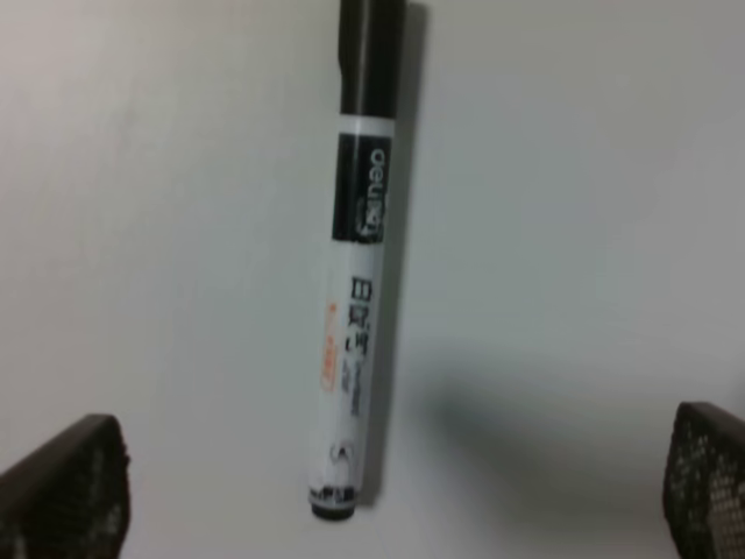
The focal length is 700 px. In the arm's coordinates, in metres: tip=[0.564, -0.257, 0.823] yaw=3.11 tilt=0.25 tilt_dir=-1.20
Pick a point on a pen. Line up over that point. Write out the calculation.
Pen: pixel (360, 268)
Going straight down, the gripper lands at: (414, 342)
Gap right in the picture ≈ -0.014 m
Gap up in the picture ≈ 0.024 m
Picture right, in the arm's axes = (cos(yaw), sin(yaw)) = (cos(3.11), sin(3.11)) = (-1.000, 0.032)
Picture up, in the arm's axes = (-sin(yaw), cos(yaw)) = (-0.032, -1.000)
Move = gap right × picture right + gap up × picture up = -0.014 × (-1.000, 0.032) + 0.024 × (-0.032, -1.000) = (0.013, -0.024) m
Target = tip + move = (0.564, -0.257) + (0.013, -0.024) = (0.577, -0.281) m
Length of the move = √(0.013² + (-0.024)²) = 0.027 m
Lined up to begin with (within 0.02 m)? 0.027 ≥ 0.02, so no
